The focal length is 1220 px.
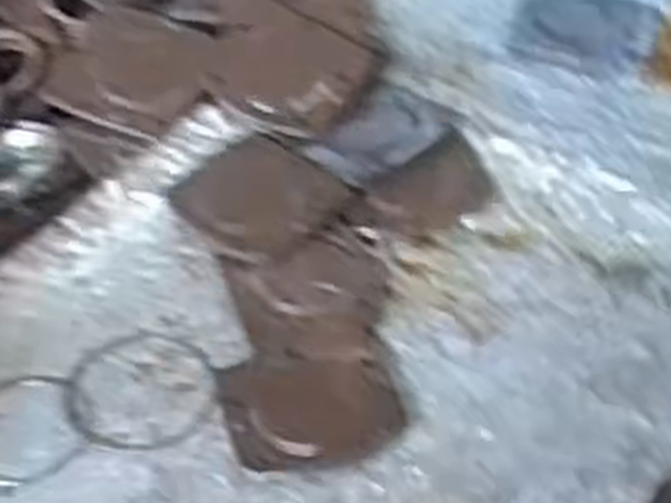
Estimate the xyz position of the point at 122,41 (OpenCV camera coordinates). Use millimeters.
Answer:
(-224, -223, 1362)

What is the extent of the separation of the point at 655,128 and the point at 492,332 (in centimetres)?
32.4

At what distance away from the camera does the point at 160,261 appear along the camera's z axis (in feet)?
3.91

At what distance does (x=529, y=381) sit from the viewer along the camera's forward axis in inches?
42.39

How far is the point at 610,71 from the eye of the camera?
134.5 cm

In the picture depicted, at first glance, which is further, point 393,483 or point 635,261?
point 635,261

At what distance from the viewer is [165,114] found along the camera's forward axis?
1293 mm

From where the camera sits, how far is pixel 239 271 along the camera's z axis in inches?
45.94

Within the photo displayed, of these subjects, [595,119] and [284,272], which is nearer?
[284,272]

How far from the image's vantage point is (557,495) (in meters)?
0.98

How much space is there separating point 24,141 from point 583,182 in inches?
22.47

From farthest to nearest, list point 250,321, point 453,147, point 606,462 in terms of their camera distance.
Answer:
point 453,147 > point 250,321 > point 606,462

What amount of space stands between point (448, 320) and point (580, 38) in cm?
43.6

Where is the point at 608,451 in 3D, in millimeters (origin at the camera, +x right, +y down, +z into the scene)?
(229, 169, 999)

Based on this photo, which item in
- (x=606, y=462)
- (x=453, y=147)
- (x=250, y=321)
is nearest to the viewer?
(x=606, y=462)

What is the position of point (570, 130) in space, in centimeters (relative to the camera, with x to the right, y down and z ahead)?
(24.9, -12.9, 127.6)

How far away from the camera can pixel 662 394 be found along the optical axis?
103.5 centimetres

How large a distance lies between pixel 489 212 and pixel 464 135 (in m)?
0.10

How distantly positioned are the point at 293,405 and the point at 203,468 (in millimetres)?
92

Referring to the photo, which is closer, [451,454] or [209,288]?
[451,454]

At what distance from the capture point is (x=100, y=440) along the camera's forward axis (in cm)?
106.8

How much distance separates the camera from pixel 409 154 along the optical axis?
1253mm

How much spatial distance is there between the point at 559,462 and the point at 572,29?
59.2 cm
